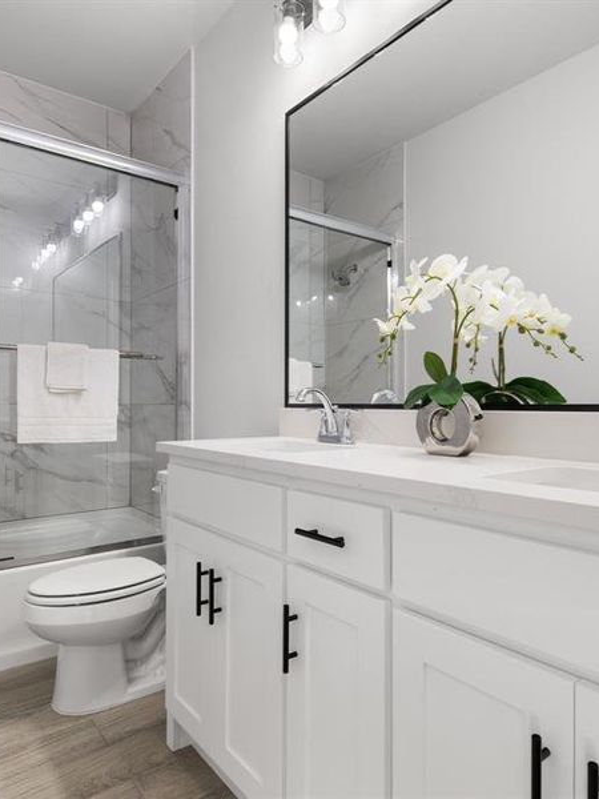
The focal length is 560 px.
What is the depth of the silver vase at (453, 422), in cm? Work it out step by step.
Endpoints: (415, 417), (483, 417)
True span ~ 15.0 cm
Span in the image = 483 - 415 = 68 px
Depth = focal length * true span / span in the image = 560 * 15.0 / 68 = 123.5 cm
